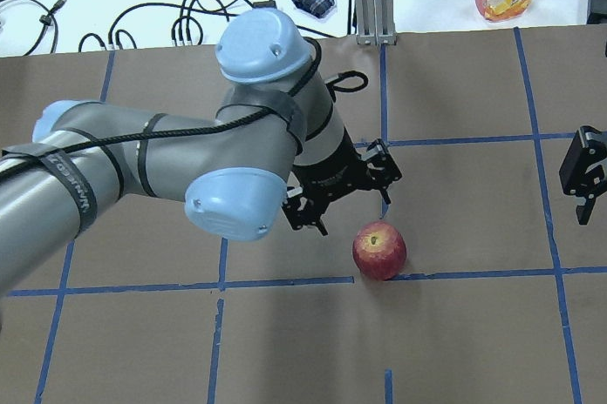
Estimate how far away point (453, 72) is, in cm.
103.6
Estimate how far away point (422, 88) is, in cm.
103.3
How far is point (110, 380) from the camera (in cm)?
84.1
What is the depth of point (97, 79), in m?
1.081
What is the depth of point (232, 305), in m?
0.877
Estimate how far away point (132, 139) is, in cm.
50.6
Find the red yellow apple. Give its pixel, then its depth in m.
(379, 247), 0.840 m
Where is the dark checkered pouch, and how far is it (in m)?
(317, 3), 1.210 m
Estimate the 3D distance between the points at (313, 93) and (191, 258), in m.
0.438
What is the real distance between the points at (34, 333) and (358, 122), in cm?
58.7
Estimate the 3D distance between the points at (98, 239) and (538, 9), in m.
0.917
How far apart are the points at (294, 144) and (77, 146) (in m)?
0.173
